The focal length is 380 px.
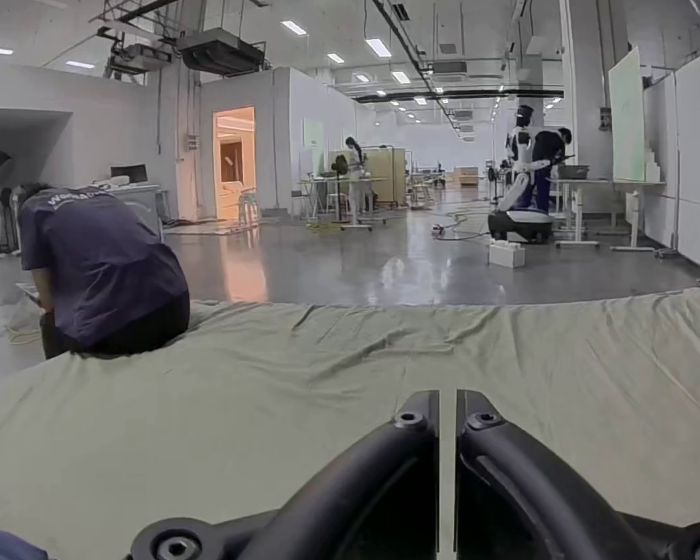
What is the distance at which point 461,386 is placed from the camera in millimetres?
613

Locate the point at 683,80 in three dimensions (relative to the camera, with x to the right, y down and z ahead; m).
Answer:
(2.735, -1.658, 2.010)

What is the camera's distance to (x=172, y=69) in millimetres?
6423

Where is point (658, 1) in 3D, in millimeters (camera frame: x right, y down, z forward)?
(4987, -4717, 3695)

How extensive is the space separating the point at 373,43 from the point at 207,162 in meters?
4.040

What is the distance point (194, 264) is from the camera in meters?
4.368

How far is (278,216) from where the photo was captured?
7.131 meters

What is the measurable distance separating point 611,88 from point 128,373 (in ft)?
16.553

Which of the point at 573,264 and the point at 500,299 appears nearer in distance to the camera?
the point at 500,299

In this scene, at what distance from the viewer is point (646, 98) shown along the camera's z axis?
2881 millimetres

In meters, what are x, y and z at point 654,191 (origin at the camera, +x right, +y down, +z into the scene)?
(3.116, -0.861, 2.979)

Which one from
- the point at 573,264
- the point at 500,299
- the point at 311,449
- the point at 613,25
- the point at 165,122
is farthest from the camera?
the point at 165,122

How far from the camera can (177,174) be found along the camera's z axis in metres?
6.853

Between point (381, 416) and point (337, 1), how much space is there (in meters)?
7.429

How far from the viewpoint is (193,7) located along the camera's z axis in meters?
5.721

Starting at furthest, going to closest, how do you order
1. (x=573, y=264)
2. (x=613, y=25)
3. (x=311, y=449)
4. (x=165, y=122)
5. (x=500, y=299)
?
(x=165, y=122), (x=613, y=25), (x=573, y=264), (x=500, y=299), (x=311, y=449)

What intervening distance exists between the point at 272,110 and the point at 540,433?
7412 mm

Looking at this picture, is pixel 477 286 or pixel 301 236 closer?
pixel 477 286

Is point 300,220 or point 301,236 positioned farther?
point 300,220

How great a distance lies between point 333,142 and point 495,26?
4.083m

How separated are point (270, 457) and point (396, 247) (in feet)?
13.190

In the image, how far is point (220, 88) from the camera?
271.97 inches

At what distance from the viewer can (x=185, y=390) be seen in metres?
0.673
